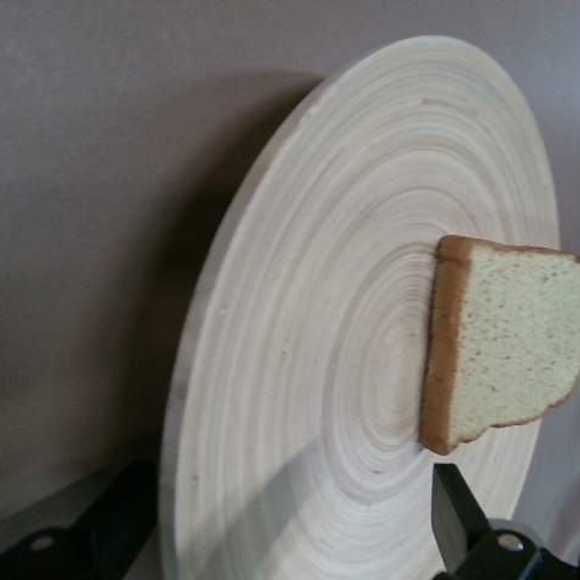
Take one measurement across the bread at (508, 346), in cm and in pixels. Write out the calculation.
Physical size ≈ 10.4 cm
Opposite edges: (500, 426), (519, 247)
Size in pixels = √((519 - 500)² + (426 - 247)²) = 180 px
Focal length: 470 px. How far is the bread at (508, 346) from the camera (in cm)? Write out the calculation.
Distance = focal length · physical size / size in pixels = 470 · 10.4 / 180 = 27.2 cm
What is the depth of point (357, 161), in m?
0.164
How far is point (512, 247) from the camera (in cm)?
25.6
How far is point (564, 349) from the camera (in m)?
0.300
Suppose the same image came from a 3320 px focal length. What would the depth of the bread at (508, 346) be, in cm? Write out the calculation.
Distance = focal length · physical size / size in pixels = 3320 · 10.4 / 180 = 191.8 cm
